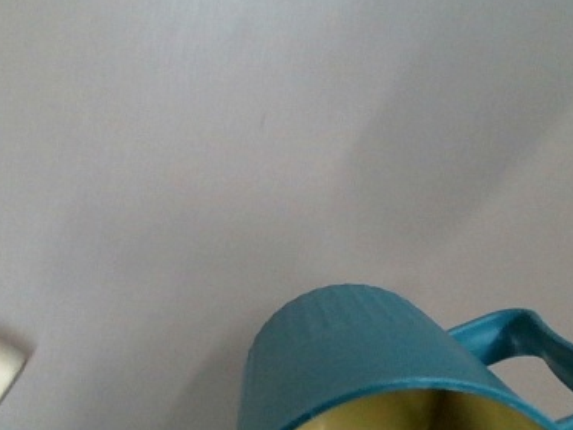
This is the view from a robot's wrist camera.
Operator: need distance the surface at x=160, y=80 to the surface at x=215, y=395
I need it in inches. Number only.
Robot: 6.9
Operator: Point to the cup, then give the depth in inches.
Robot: x=428, y=429, 8.1 inches
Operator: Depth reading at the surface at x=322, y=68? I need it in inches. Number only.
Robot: 12.3
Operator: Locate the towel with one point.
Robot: Not in this picture.
